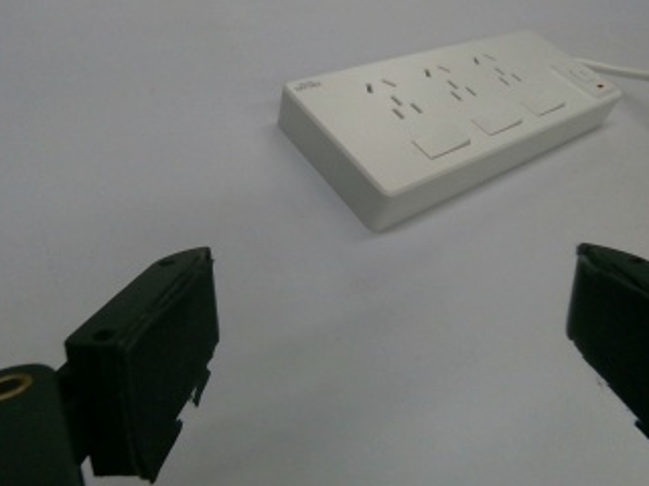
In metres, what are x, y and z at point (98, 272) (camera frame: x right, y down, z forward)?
(-0.084, 0.011, 0.168)

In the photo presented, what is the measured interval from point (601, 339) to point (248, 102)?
0.695 ft

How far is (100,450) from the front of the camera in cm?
6.8

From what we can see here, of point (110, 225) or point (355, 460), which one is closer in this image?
point (355, 460)

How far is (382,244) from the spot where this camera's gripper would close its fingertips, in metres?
0.086

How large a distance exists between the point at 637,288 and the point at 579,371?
11.9cm

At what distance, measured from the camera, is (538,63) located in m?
0.282

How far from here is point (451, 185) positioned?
0.213 metres

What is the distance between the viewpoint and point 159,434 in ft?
0.239

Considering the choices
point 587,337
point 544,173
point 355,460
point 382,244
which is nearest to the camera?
point 587,337

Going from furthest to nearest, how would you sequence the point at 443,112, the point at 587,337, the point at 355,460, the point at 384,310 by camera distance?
1. the point at 443,112
2. the point at 384,310
3. the point at 355,460
4. the point at 587,337

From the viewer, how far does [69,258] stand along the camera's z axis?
0.170m

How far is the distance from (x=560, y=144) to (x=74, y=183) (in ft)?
0.889

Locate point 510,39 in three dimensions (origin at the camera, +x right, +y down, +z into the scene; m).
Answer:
(0.129, -0.141, 0.298)

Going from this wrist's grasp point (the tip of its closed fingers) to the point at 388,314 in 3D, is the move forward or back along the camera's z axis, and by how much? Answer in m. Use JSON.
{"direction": "forward", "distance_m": 0.063}

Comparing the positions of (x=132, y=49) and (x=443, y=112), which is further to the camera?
(x=132, y=49)

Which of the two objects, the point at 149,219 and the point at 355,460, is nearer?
the point at 355,460

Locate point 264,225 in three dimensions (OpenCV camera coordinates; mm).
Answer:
(-26, -7, 194)

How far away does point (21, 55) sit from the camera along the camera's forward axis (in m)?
0.239

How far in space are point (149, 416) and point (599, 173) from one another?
0.282 m

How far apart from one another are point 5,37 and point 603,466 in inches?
13.61

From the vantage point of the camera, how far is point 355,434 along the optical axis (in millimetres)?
146

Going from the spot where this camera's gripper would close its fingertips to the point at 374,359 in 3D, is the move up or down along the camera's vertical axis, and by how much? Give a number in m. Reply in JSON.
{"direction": "down", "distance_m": 0.036}

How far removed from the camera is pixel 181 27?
0.281 metres

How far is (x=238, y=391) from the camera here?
0.149 metres

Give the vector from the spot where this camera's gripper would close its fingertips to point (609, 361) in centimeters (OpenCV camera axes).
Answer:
(4.0, 1.5, -3.2)

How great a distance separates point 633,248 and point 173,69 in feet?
0.887
